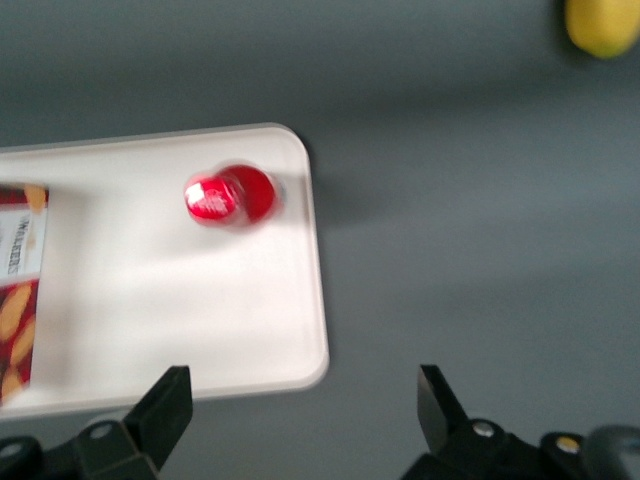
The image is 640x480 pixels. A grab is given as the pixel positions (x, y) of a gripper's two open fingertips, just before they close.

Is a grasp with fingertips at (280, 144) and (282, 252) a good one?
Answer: No

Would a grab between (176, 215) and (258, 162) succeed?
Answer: Yes

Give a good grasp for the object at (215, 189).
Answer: [[222, 243], [244, 157]]

